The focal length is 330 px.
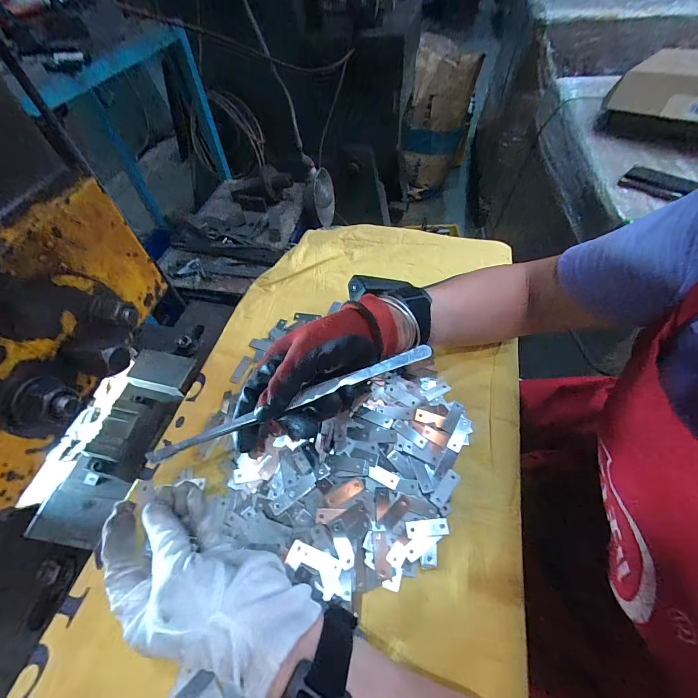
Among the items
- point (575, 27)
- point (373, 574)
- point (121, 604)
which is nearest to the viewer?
point (121, 604)

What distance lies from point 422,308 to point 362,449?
14.3 cm

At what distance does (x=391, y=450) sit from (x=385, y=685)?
15.6cm

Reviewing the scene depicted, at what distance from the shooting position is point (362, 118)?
3.696 feet

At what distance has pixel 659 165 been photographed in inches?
25.87

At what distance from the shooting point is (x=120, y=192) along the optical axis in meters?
1.137

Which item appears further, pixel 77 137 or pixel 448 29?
pixel 448 29

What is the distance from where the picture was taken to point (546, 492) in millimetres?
405

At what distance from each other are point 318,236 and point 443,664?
0.485 m

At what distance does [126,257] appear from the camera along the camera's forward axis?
0.221 metres

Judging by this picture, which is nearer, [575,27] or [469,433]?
[469,433]

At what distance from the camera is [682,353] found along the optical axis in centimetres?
21.5

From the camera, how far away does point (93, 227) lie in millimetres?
195

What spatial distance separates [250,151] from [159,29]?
0.396m

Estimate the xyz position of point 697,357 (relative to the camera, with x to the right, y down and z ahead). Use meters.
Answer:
(0.219, 0.005, 0.210)

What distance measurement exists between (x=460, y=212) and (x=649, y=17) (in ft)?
2.922

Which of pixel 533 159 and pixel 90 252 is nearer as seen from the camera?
pixel 90 252

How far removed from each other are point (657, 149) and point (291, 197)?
818 millimetres

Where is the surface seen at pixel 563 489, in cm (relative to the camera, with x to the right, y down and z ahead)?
(25.7, 16.9, 40.2)

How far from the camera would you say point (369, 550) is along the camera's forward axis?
277mm

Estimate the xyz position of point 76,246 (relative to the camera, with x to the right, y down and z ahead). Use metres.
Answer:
(-0.152, -0.057, 0.187)

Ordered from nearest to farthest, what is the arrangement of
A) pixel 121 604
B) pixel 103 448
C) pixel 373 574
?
pixel 121 604, pixel 373 574, pixel 103 448

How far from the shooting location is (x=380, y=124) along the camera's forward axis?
121.6cm
